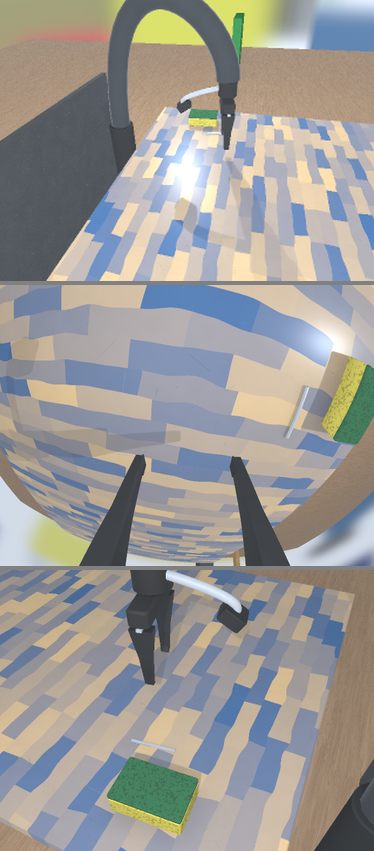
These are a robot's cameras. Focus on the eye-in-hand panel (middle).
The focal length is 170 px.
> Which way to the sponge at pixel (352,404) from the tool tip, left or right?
Right.
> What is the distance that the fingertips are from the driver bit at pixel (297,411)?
14.9cm.
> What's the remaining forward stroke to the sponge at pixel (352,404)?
1.3cm.
